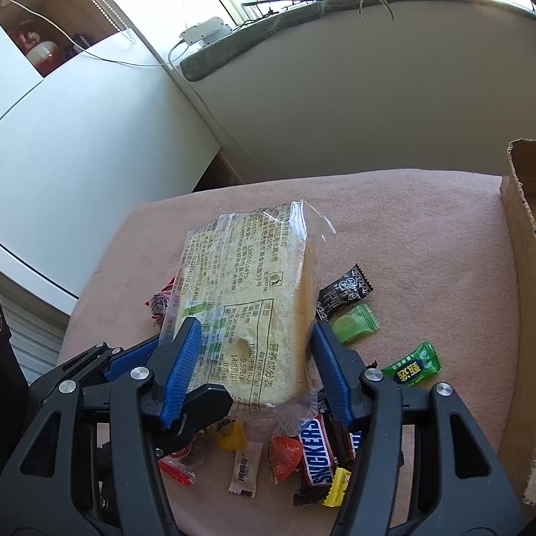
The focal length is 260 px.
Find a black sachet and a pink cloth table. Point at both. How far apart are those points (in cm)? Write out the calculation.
Black sachet: pixel (346, 289), depth: about 19.0 cm
Pink cloth table: pixel (417, 231), depth: about 18.8 cm
Difference across the image: about 8.6 cm
Depth difference = 19.0 - 18.8 = 0.2 cm
Total distance = sqrt(difference across the image^2 + depth difference^2) = sqrt(8.6^2 + 0.2^2) = 8.6 cm
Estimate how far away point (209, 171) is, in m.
0.85
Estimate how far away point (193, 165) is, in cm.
69.8
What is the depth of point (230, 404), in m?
0.09
